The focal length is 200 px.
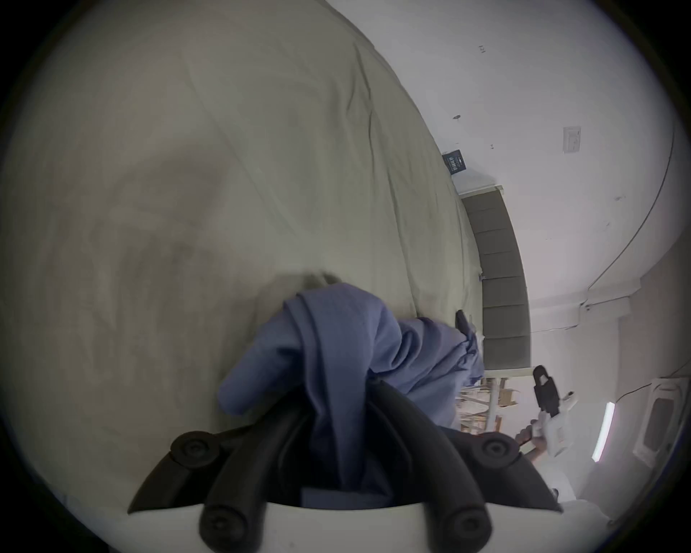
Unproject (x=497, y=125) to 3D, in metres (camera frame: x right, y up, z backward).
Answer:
(0.840, 0.840, -0.713)

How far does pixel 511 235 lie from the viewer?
937 millimetres

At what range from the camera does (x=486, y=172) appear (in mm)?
1048

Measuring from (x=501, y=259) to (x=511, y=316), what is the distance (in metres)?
0.33

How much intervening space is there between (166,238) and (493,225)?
140.8 cm

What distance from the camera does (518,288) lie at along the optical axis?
83.5 centimetres

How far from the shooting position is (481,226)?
1072mm

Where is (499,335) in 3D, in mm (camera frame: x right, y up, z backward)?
(776, -295, -820)

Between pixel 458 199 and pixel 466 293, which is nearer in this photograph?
pixel 466 293

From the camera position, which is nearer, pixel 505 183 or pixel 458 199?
pixel 458 199

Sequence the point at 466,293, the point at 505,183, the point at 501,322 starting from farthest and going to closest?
1. the point at 505,183
2. the point at 501,322
3. the point at 466,293

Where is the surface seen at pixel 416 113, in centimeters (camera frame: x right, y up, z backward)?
(27.6, 63.6, -59.9)

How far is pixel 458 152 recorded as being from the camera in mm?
974

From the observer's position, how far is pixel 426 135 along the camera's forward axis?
0.59 m

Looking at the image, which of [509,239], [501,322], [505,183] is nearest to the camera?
[501,322]

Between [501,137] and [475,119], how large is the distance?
217 mm

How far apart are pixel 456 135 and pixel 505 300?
95.3cm

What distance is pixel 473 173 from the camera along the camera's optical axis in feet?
3.57

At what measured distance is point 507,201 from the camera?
120.6 cm

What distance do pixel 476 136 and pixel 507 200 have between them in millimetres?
659

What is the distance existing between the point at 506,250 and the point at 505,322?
1.363 feet

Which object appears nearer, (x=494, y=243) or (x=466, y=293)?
(x=466, y=293)

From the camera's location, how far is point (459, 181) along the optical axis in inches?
46.61
